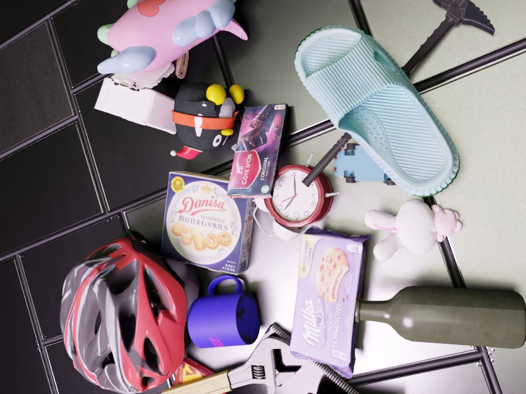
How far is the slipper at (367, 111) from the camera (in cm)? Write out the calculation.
Edge pixels: (314, 30), (442, 191)
Real span across the line of sight ≈ 26.3 cm
Apparent span = √((442 − 314)² + (191 − 30)²) = 206 px
Focal length ≈ 500 px
Distance = focal length × real span ÷ apparent span = 500 × 26.3 ÷ 206 = 63.8 cm
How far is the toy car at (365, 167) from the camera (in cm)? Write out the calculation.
Edge pixels: (350, 142), (389, 185)
Real span across the line of sight ≈ 8.2 cm
Apparent span = √((389 − 350)² + (185 − 142)²) = 58 px
Distance = focal length × real span ÷ apparent span = 500 × 8.2 ÷ 58 = 70.7 cm
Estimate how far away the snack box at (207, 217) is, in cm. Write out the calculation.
Edge pixels: (215, 176), (203, 268)
Real span across the line of sight ≈ 14.8 cm
Apparent span = √((215 − 203)² + (268 − 176)²) = 93 px
Distance = focal length × real span ÷ apparent span = 500 × 14.8 ÷ 93 = 79.6 cm
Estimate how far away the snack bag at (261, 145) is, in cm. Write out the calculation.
Edge pixels: (266, 104), (248, 198)
Real span across the line of sight ≈ 14.2 cm
Apparent span = √((266 − 248)² + (198 − 104)²) = 96 px
Distance = focal length × real span ÷ apparent span = 500 × 14.2 ÷ 96 = 74.0 cm
